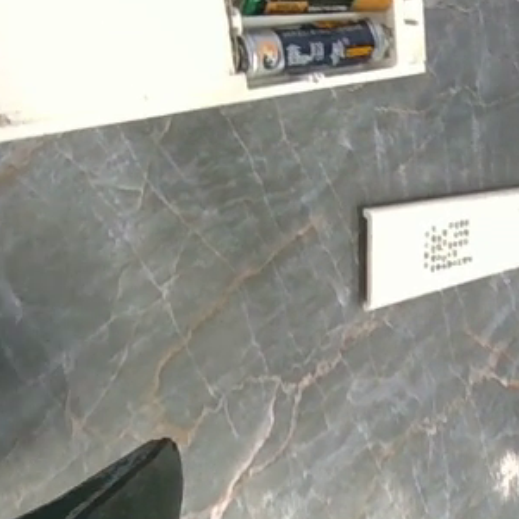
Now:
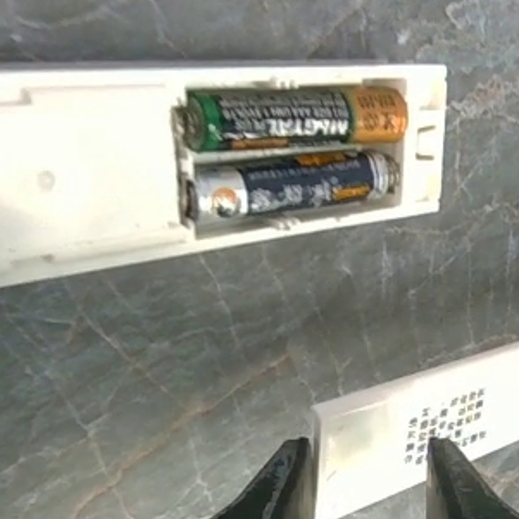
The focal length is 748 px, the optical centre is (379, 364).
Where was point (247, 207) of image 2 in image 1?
[284, 61]
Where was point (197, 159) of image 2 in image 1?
[242, 21]
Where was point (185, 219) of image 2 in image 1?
[239, 70]
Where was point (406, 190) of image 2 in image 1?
[399, 52]
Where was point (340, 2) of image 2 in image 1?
out of view
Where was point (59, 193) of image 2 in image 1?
[149, 40]
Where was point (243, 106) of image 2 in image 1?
out of view
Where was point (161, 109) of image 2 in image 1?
out of view
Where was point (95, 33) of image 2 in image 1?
out of view
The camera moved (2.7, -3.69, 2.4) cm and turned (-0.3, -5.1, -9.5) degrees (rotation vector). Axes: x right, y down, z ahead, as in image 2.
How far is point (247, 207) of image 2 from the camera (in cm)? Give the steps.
Match in image 1: (284, 61)
Lens distortion: small
Without the rotation = (284, 61) rotated by (0.3, 5.1, 9.5) degrees = (402, 52)
Disparity in x = 402 - 247 = 155 px
Pixels from centre = 402 - 379 = 23 px
Depth = (focal length * move right - pixels from centre * move ahead) / disparity = (748 * 2.7 - 23 * 2.4) / 155 = (2019.6 - 55.2) / 155 = 1964.4 / 155 = 12.7 cm
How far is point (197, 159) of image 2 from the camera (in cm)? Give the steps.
Match in image 1: (242, 21)
Lens distortion: small
Without the rotation = (242, 21) rotated by (0.3, 5.1, 9.5) degrees = (367, 7)
Disparity in x = 367 - 197 = 170 px
Pixels from centre = 367 - 379 = -12 px
Depth = (focal length * move right - pixels from centre * move ahead) / disparity = (748 * 2.7 - (-12) * 2.4) / 170 = (2019.6 - (-28.8)) / 170 = 2048.4 / 170 = 12.0 cm
